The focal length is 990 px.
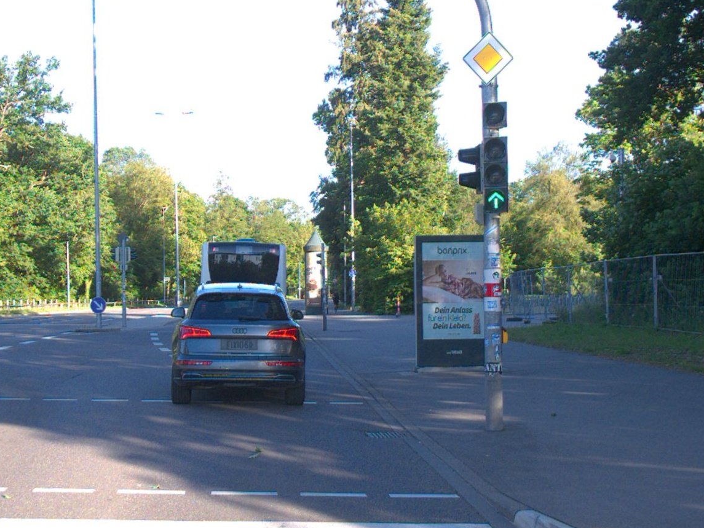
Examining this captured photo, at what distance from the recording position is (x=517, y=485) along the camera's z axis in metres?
8.24

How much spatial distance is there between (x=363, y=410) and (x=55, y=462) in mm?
5432

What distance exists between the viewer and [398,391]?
15606mm

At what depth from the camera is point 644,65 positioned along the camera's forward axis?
26.9 metres

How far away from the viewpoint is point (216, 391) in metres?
13.4

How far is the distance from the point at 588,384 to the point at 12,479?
9567mm

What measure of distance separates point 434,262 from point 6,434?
9.79m

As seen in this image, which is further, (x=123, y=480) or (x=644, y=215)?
(x=644, y=215)

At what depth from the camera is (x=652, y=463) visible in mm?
8743

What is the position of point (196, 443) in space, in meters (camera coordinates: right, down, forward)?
(-1.63, 1.80, 10.29)

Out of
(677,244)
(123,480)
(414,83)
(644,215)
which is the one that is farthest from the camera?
(414,83)

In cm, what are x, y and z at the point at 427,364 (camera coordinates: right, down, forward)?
(138, 177, 1849)

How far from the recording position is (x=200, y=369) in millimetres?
12592

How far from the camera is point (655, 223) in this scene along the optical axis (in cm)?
2717

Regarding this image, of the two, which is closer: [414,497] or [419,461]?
[414,497]

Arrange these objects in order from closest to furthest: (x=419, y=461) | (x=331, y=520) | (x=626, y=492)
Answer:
(x=331, y=520) < (x=626, y=492) < (x=419, y=461)

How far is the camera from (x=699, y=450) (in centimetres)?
925

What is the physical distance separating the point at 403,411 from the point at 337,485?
17.3ft

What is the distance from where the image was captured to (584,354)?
20.7m

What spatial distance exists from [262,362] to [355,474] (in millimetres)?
4192

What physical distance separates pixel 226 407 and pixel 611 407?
4.98 meters

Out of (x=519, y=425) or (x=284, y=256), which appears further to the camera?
(x=284, y=256)

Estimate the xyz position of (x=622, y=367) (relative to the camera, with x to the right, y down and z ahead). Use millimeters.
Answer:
(4584, 1678, 17226)
